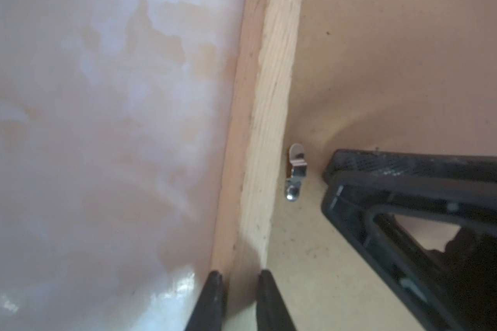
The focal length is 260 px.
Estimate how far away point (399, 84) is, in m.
0.129
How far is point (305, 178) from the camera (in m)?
0.113
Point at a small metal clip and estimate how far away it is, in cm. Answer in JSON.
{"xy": [298, 165], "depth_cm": 10.8}
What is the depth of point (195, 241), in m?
0.105
